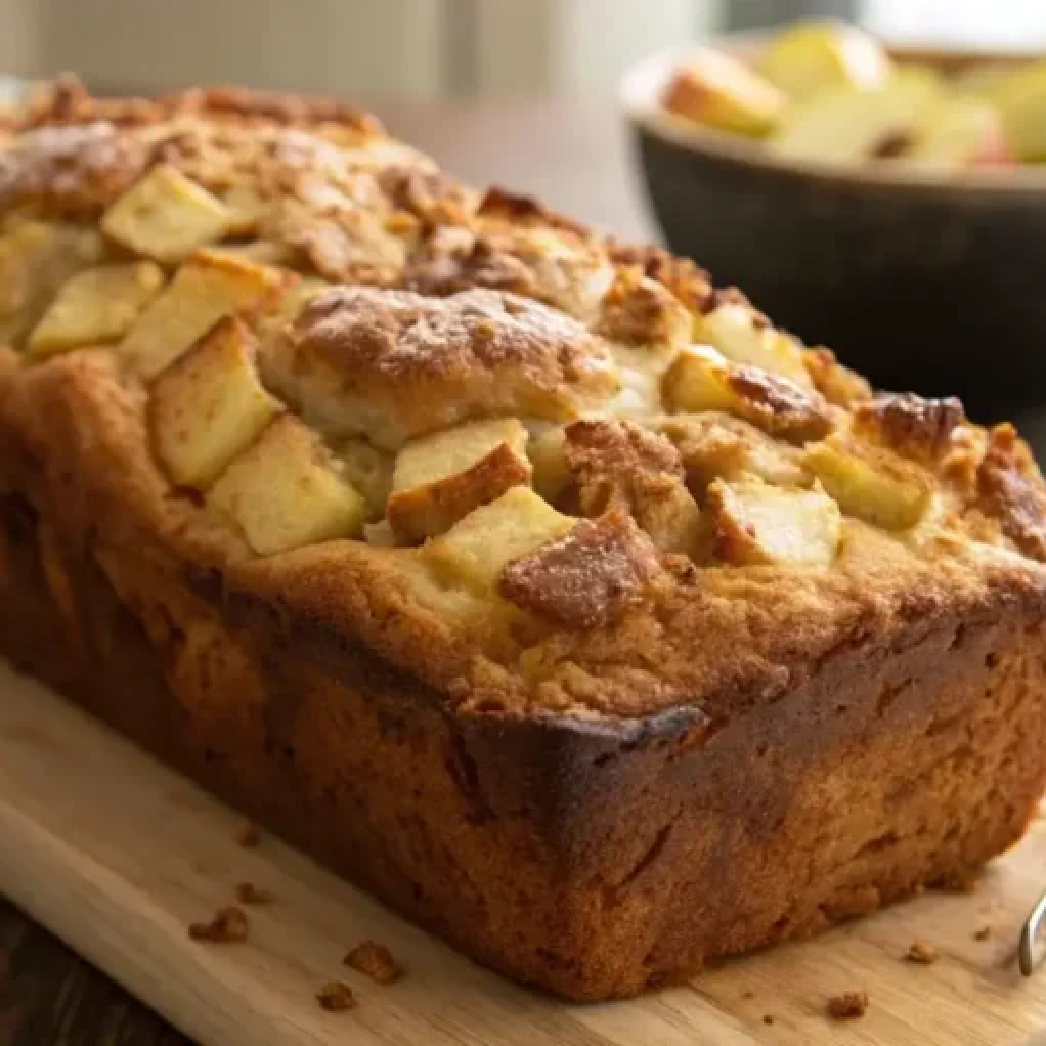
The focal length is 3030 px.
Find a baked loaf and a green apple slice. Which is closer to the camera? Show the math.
Baked loaf: pixel (428, 523), depth ≈ 44.5 cm
Green apple slice: pixel (854, 121), depth ≈ 63.7 cm
Depths: 44.5 < 63.7
Answer: baked loaf
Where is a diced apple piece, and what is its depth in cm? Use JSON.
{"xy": [197, 306], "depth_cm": 49.5}
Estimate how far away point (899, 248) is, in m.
0.61
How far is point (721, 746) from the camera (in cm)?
42.5
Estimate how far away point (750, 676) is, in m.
0.42
